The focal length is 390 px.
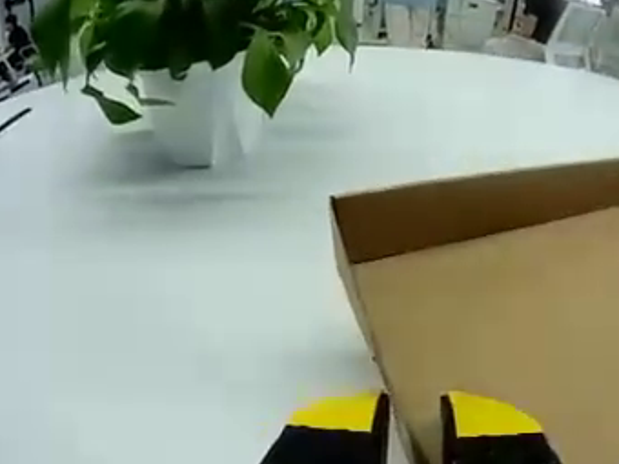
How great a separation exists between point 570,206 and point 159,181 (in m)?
0.409

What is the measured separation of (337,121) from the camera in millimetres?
506

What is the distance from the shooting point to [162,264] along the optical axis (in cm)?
31.8

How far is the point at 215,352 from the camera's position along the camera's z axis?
248 millimetres

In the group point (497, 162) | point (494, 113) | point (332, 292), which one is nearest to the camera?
point (332, 292)

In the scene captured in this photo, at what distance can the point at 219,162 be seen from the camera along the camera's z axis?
0.434 m

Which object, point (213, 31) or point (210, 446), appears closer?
point (210, 446)

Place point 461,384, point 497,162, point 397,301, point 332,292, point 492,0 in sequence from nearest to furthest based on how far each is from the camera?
point 461,384 → point 397,301 → point 332,292 → point 497,162 → point 492,0

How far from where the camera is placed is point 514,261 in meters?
0.185

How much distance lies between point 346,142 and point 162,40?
251 millimetres

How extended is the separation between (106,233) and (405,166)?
1.077 ft

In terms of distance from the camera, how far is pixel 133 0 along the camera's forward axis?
262mm

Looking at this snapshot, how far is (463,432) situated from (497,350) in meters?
0.075

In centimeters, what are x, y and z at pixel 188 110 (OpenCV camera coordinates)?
(-13.2, -12.2, 37.4)

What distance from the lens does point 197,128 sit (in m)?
0.396

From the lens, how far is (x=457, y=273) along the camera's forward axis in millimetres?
187

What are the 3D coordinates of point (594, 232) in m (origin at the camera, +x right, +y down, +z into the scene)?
(0.175, 0.002, 0.191)

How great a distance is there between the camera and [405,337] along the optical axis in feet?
0.528

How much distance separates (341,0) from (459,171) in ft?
0.765

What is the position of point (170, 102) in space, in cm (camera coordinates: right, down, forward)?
(-14.9, -12.6, 36.1)

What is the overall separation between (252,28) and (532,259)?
0.957 feet

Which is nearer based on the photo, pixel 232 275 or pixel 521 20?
pixel 232 275

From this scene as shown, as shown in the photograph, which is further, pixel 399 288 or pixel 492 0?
pixel 492 0
